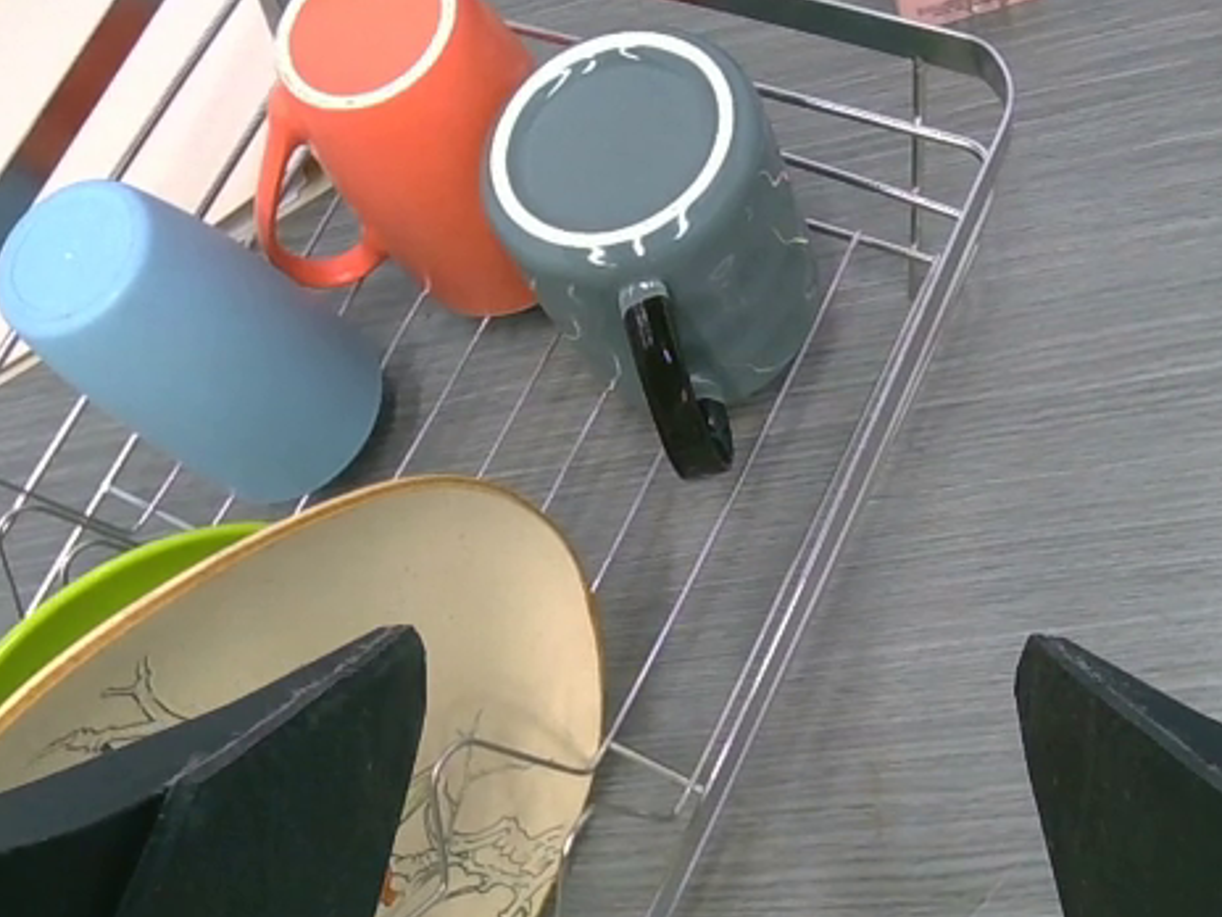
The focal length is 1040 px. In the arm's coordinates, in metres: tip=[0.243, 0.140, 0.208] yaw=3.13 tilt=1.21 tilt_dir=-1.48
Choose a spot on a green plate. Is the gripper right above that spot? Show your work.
Green plate: at (32, 639)
Spot straight below the gripper: (884, 781)
Offset right in the picture ≈ -0.176 m
Offset up in the picture ≈ 0.021 m
Picture right, in the arm's axes = (cos(yaw), sin(yaw)) = (cos(3.13), sin(3.13)) = (-1.000, 0.012)
Picture up, in the arm's axes = (-sin(yaw), cos(yaw)) = (-0.012, -1.000)
Move = offset right · picture right + offset up · picture up = -0.176 · (-1.000, 0.012) + 0.021 · (-0.012, -1.000) = (0.176, -0.023) m
Target = tip + move = (0.243, 0.140) + (0.176, -0.023) = (0.419, 0.117) m
Length of the move = √(0.176² + (-0.023)²) = 0.177 m
Lined up (within 0.02 m)? 0.177 ≥ 0.02, so no
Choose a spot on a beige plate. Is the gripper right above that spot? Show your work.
Beige plate: at (459, 559)
Spot straight below the gripper: (884, 781)
Offset right in the picture ≈ -0.084 m
Offset up in the picture ≈ 0.042 m
Picture right, in the arm's axes = (cos(yaw), sin(yaw)) = (cos(3.13), sin(3.13)) = (-1.000, 0.012)
Picture up, in the arm's axes = (-sin(yaw), cos(yaw)) = (-0.012, -1.000)
Move = offset right · picture right + offset up · picture up = -0.084 · (-1.000, 0.012) + 0.042 · (-0.012, -1.000) = (0.083, -0.043) m
Target = tip + move = (0.243, 0.140) + (0.083, -0.043) = (0.326, 0.097) m
Length of the move = √(0.083² + (-0.043)²) = 0.093 m
Lined up (within 0.02 m)? 0.093 ≥ 0.02, so no
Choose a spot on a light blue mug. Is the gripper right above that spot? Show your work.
Light blue mug: at (156, 314)
Spot straight below the gripper: (884, 781)
Offset right in the picture ≈ -0.184 m
Offset up in the picture ≈ 0.120 m
Picture right, in the arm's axes = (cos(yaw), sin(yaw)) = (cos(3.13), sin(3.13)) = (-1.000, 0.012)
Picture up, in the arm's axes = (-sin(yaw), cos(yaw)) = (-0.012, -1.000)
Move = offset right · picture right + offset up · picture up = -0.184 · (-1.000, 0.012) + 0.120 · (-0.012, -1.000) = (0.183, -0.122) m
Target = tip + move = (0.243, 0.140) + (0.183, -0.122) = (0.426, 0.018) m
Length of the move = √(0.183² + (-0.122)²) = 0.220 m
Lined up (within 0.02 m)? 0.220 ≥ 0.02, so no
